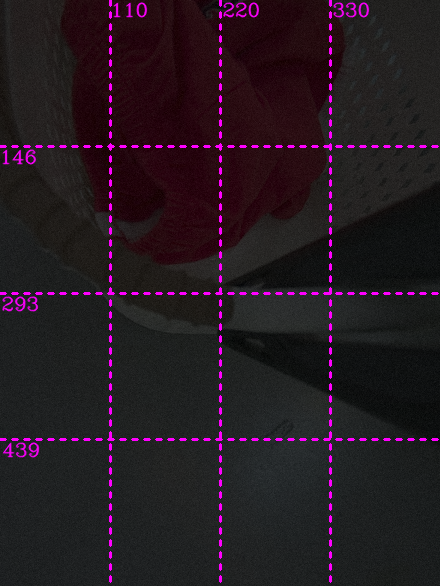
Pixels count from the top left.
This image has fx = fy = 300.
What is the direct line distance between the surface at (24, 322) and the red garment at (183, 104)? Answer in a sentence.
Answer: My estimate is 0.151 metres.
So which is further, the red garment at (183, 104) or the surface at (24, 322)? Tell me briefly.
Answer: Looks like the surface at (24, 322).
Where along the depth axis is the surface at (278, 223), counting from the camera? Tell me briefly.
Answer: Somewhere near 0.217 metres.
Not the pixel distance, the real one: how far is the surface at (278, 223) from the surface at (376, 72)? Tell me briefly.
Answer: Straight line: 0.110 metres.
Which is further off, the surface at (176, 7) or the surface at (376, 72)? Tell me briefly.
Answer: the surface at (376, 72)
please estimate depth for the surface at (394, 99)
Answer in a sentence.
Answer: I'd estimate 0.192 metres.
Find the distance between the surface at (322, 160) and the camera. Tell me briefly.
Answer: Looks like 0.193 metres.
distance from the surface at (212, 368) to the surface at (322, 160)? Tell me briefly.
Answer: Around 0.151 metres, point to point.
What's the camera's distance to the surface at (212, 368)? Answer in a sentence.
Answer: I'd estimate 0.208 metres.
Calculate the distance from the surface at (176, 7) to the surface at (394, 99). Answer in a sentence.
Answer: I get 0.136 metres.
